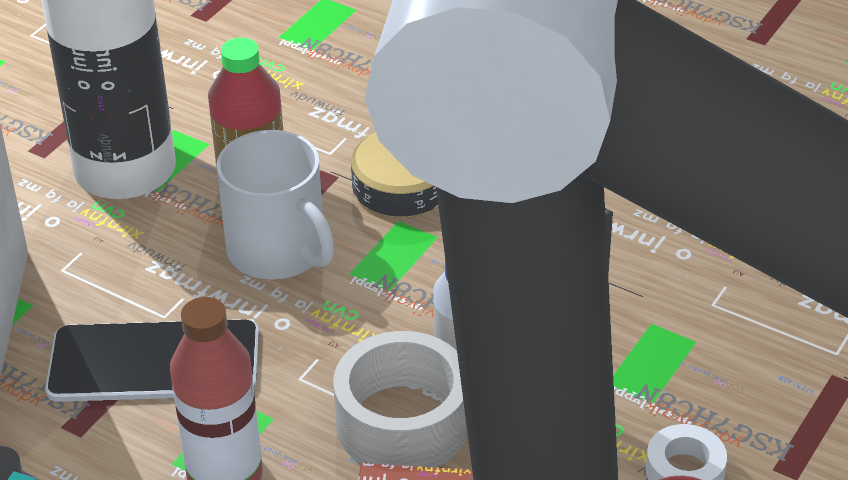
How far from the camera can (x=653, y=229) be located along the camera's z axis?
1.531 meters

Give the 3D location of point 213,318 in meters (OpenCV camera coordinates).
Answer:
(-0.140, 0.052, 1.231)

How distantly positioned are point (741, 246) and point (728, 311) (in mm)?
601

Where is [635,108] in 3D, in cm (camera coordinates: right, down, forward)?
(9.4, -5.9, 82.7)

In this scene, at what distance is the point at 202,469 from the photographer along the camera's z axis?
1.304 meters

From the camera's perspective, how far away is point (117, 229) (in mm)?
1541

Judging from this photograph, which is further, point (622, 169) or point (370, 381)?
point (370, 381)

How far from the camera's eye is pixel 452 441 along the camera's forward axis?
1.341 metres

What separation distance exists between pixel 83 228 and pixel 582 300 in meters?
0.717

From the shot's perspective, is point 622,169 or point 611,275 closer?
point 622,169

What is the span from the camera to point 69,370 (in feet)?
4.628

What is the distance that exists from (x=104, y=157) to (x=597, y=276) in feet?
2.335

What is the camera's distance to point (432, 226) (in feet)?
5.044

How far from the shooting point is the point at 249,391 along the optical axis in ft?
4.180

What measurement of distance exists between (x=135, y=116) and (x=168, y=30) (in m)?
0.248

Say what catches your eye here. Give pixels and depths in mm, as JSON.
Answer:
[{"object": "bottle", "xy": [214, 397], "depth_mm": 1252}]

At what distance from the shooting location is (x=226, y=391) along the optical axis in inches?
49.28

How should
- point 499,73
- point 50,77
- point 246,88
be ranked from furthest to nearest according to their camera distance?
point 50,77 → point 246,88 → point 499,73
